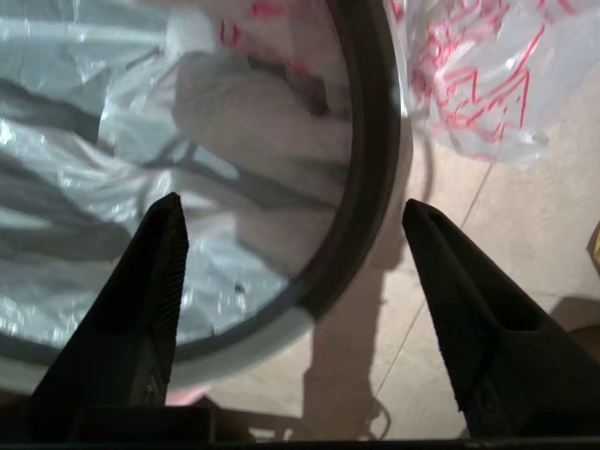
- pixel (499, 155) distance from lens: 0.395 m
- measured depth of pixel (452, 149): 0.405 m
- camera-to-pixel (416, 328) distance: 0.582 m
